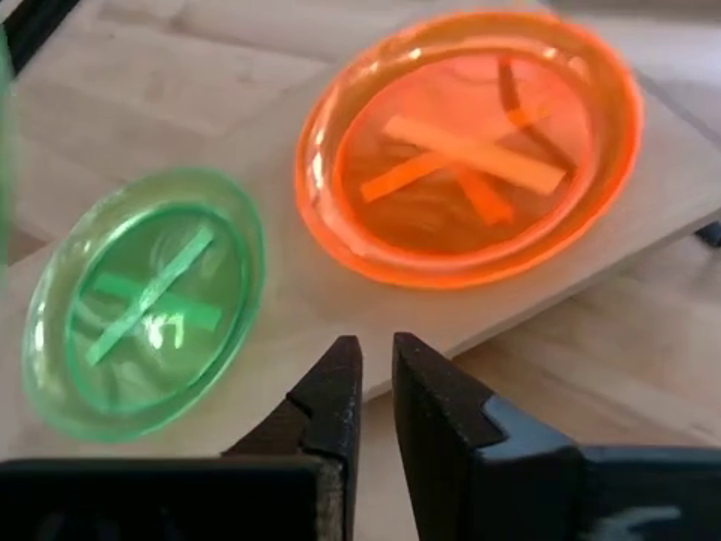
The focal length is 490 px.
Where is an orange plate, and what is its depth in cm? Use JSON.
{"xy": [472, 136], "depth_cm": 24.1}
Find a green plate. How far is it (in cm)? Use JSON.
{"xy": [144, 307], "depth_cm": 28.2}
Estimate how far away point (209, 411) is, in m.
0.237
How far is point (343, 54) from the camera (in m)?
0.376
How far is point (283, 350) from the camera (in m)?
0.236
